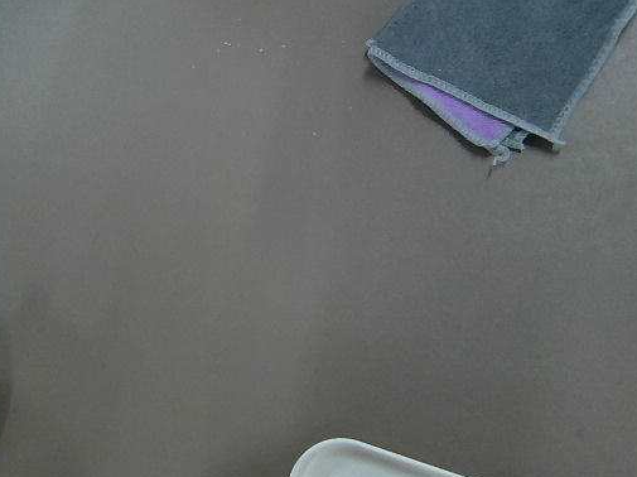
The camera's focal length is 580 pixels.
**I want to know how far the point at (x=384, y=384) is from the camera. Report lengths in cm. No need to be exact.**
around 36 centimeters

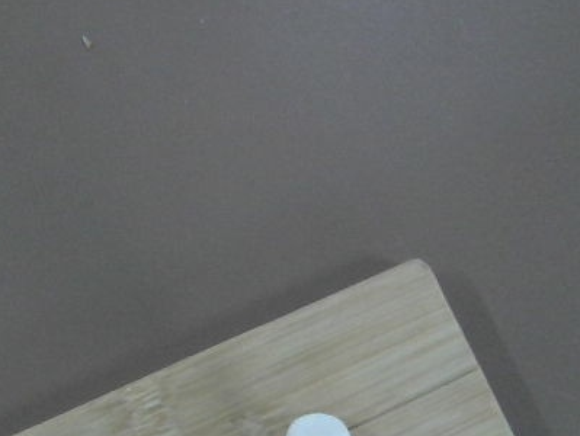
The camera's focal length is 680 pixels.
**I want to know how far the point at (x=558, y=199) is from the camera. Report lengths in cm. No need to be exact.**
around 21 centimeters

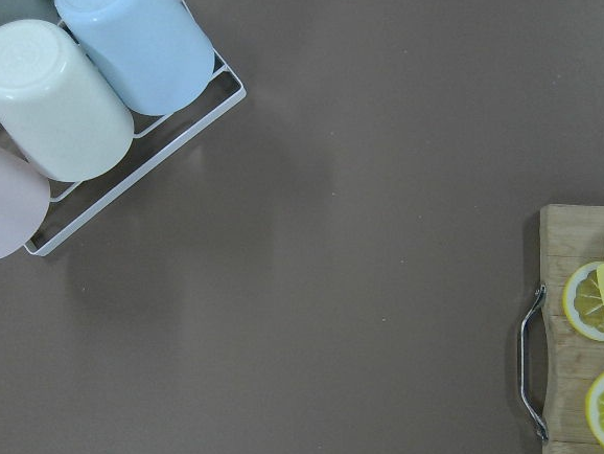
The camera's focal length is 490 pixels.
**I want to know how far the point at (x=541, y=212) is from the camera. Report lengths in cm. No need to be exact.**
around 38 centimeters

